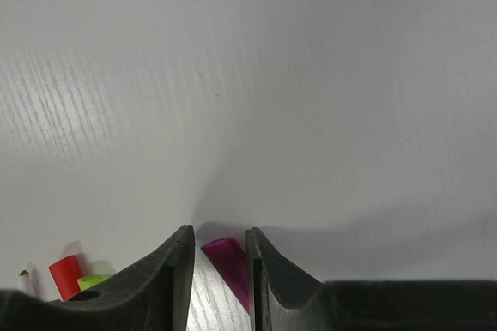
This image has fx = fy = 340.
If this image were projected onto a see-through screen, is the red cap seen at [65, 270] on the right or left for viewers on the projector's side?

Left.

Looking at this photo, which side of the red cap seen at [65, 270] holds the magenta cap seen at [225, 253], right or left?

Right.

